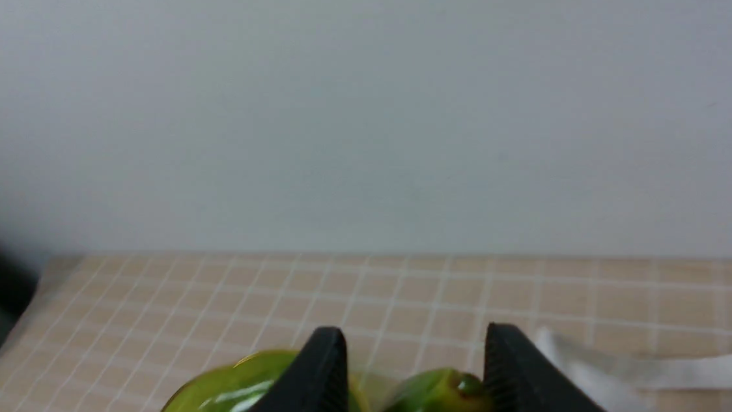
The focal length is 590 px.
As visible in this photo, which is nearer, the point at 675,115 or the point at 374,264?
the point at 675,115

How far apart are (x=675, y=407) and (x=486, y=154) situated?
21.6 cm

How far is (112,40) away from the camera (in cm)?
45.6

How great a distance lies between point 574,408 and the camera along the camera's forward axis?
7.8 centimetres

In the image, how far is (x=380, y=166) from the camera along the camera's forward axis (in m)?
0.487

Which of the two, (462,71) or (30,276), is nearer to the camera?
(462,71)

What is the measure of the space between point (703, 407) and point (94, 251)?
684 millimetres

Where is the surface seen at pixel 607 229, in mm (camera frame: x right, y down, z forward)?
(195, 19, 470)

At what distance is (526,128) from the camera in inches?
16.21

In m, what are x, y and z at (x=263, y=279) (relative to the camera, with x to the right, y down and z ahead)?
(-0.110, 0.079, 0.635)

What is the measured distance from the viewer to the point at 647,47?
33.8 centimetres

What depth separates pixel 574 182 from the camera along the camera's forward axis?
44.1 cm

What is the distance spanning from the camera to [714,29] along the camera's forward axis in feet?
1.043

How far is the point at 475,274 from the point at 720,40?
0.286 metres

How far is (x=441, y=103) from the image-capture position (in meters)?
0.415

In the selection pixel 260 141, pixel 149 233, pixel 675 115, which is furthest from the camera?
pixel 149 233

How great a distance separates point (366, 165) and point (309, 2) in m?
0.153

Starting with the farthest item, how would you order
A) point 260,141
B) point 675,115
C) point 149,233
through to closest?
point 149,233
point 260,141
point 675,115

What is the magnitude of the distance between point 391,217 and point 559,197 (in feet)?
0.496

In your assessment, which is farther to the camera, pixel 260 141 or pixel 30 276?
pixel 30 276

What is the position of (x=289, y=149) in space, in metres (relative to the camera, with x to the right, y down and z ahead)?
(-0.065, -0.048, 0.502)

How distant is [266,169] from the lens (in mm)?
533

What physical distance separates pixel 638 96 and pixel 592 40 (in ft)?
0.172
